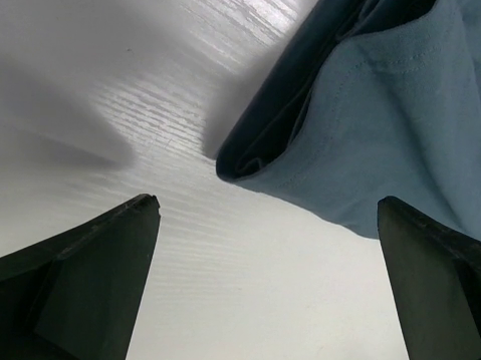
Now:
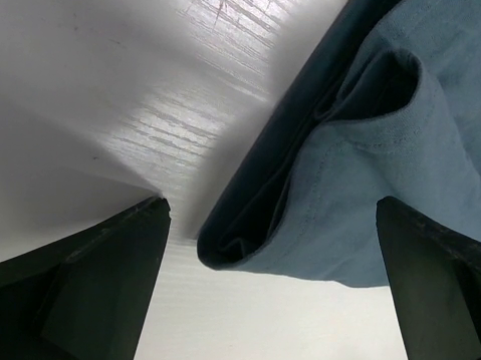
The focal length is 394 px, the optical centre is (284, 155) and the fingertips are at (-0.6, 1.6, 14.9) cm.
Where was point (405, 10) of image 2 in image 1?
out of view
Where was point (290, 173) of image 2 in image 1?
[310, 91]
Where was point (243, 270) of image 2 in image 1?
[260, 187]
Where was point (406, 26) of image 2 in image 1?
out of view
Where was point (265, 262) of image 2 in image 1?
[282, 176]
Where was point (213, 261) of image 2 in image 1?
[231, 176]
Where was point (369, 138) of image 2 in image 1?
[388, 53]
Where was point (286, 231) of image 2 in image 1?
[305, 144]
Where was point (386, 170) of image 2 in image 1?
[403, 96]
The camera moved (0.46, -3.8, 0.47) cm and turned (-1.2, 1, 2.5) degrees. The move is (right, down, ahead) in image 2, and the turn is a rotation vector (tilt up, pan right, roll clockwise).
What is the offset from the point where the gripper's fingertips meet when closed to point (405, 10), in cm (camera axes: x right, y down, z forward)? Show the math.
Match in image 1: out of view, so can't triangulate
Depth ≈ 14.1 cm
Right of the camera = (x - centre x) × depth / focal length = (405 - 284) × 14.1 / 394 = 4.3 cm
Down from the camera = (y - centre y) × depth / focal length = (10 - 155) × 14.1 / 394 = -5.2 cm
From the fingertips = (right, down, depth) - fingertips = (4.3, -5.2, 14.1) - (-0.6, 1.6, 14.9) = (4.9, -6.8, -0.8) cm
Would closing now pinch that exact spot? no
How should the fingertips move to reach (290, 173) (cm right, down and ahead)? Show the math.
Match in image 1: (310, 91)
Lens distortion: small
Without the rotation = (310, 91) rotated by (1.2, -1, -2.5) degrees = (300, 82)
Parallax in y = 82 - 173 = -91 px
Pixels from centre = 82 - 155 = -73 px
Depth = (focal length × move down - pixels from centre × move ahead) / parallax = (394 × (-3.8) - (-73) × 0.47) / (-91) = (-1497.2 - (-34.31)) / (-91) = -1462.89 / (-91) = 16.1 cm
Right of the camera = (x - centre x) × depth / focal length = (290 - 284) × 16.1 / 394 = 0.2 cm
Down from the camera = (y - centre y) × depth / focal length = (173 - 155) × 16.1 / 394 = 0.7 cm
From the fingertips = (right, down, depth) - fingertips = (0.2, 0.7, 16.1) - (-0.6, 1.6, 14.9) = (0.8, -0.9, 1.2) cm
Would closing now pinch that exact spot? maybe
